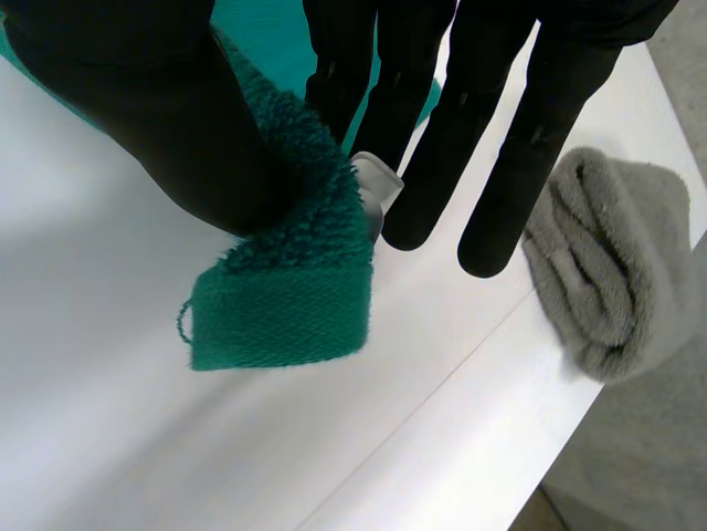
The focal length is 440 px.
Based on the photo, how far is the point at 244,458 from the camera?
0.788ft

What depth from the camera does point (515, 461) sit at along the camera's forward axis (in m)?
0.34

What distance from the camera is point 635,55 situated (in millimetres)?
558

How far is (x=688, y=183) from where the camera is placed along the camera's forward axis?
579 mm

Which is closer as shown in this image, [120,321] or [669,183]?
[120,321]

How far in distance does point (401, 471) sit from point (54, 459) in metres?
0.20

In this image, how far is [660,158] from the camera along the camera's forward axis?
54.3cm

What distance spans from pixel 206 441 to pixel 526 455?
0.835ft

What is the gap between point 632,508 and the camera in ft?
3.17

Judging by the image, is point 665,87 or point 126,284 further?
point 665,87

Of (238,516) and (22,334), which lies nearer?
(22,334)

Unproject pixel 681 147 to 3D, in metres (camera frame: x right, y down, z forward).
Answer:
(0.451, -0.155, 0.586)

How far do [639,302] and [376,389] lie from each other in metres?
0.20

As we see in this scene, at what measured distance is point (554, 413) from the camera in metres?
0.37

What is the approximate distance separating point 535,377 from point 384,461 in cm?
15.9

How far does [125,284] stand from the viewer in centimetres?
22.3

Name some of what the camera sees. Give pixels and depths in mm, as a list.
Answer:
- grey towel [620, 277]: 329 mm

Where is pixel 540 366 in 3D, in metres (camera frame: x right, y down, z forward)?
(0.163, 0.089, 0.369)
